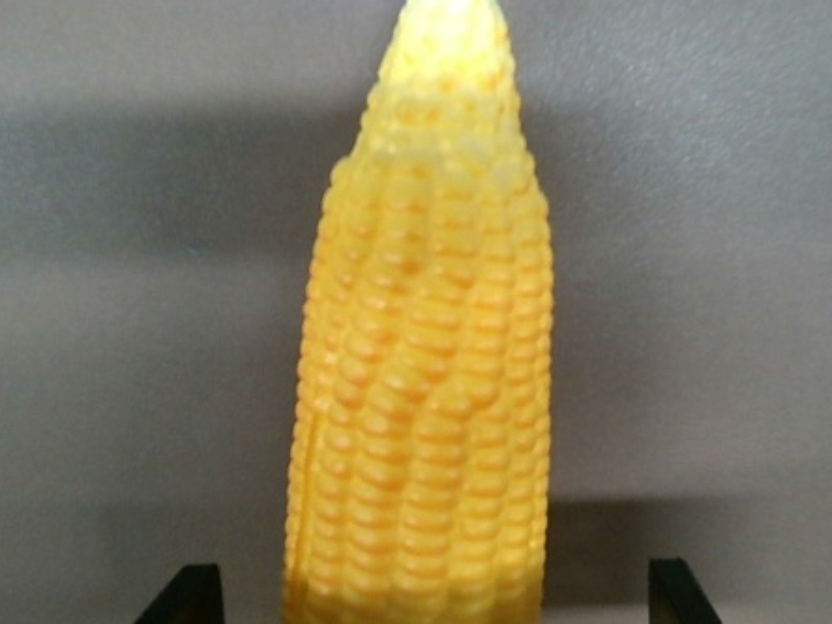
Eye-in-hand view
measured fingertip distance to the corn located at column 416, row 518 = 5 cm
